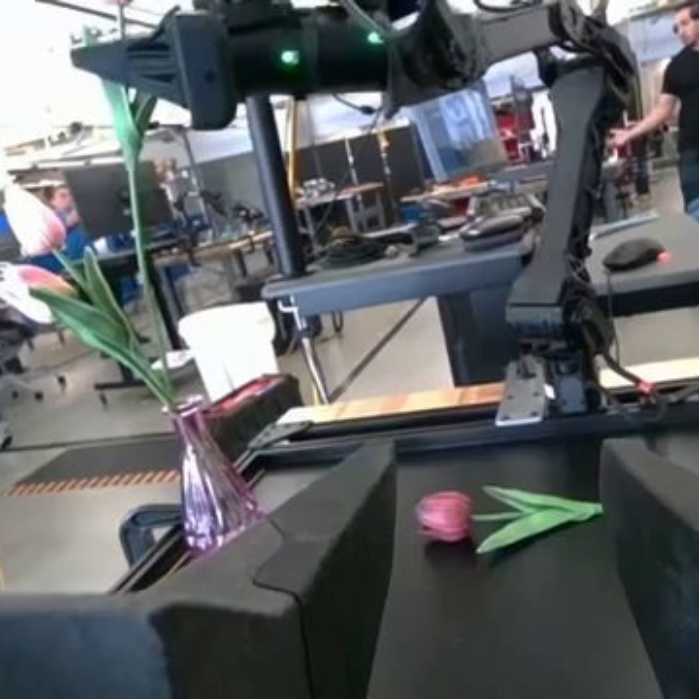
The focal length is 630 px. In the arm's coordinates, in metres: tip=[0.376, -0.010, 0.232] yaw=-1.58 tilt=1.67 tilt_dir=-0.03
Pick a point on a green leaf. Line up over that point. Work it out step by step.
Green leaf: pixel (544, 521)
Where the gripper would land: below the image
Offset right in the image ≈ 0.031 m
Offset up in the image ≈ 0.347 m
Image right, in the arm's axes = (cos(yaw), sin(yaw)) = (cos(-1.58), sin(-1.58)) = (-0.009, -1.000)
Image up, in the arm's axes = (-sin(yaw), cos(yaw)) = (1.000, -0.009)
Move = offset right × image right + offset up × image up = 0.031 × (-0.009, -1.000) + 0.347 × (1.000, -0.009) = (0.347, -0.034) m
Target = tip + move = (0.376, -0.010) + (0.347, -0.034) = (0.723, -0.044) m
Distance to move = √(0.347² + (-0.034)²) = 0.349 m
Lined up already (within 0.02 m)? 0.349 ≥ 0.02, so no
